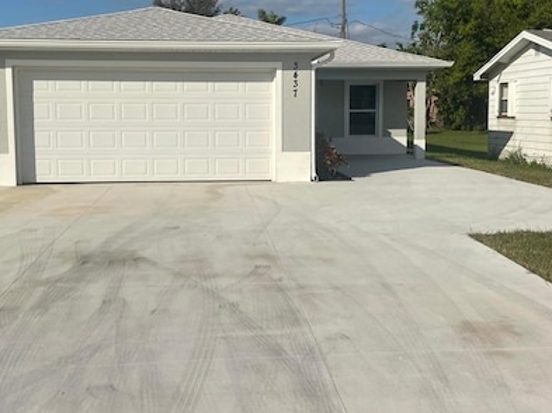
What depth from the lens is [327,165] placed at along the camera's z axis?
1440 centimetres

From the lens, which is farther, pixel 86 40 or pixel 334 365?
pixel 86 40

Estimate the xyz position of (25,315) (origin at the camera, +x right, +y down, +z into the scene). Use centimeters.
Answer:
(-201, 87, 545)

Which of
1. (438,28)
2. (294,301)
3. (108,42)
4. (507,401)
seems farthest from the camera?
(438,28)

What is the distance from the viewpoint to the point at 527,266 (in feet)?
23.0

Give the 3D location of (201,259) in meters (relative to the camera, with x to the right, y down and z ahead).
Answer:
(-0.79, 0.55, 7.18)

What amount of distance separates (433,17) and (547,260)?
1400 inches

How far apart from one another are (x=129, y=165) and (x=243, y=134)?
7.67ft

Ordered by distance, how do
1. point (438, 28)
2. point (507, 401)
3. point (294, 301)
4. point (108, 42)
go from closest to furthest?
1. point (507, 401)
2. point (294, 301)
3. point (108, 42)
4. point (438, 28)

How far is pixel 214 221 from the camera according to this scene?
9272 mm

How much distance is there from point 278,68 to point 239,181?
2377 mm

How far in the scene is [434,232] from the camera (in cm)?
864

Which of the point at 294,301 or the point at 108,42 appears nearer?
the point at 294,301

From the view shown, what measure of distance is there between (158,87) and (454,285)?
337 inches

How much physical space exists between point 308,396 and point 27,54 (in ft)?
35.0

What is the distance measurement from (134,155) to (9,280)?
7.13 metres

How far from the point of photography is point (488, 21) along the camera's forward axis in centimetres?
3606

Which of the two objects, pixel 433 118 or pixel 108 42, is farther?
pixel 433 118

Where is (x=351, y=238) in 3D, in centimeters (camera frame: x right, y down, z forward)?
(91, 38, 826)

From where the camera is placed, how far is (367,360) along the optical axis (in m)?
4.64

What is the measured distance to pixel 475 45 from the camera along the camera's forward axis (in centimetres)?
3610

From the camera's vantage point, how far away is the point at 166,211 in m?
10.0

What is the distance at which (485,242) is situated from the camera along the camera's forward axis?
8.09 meters
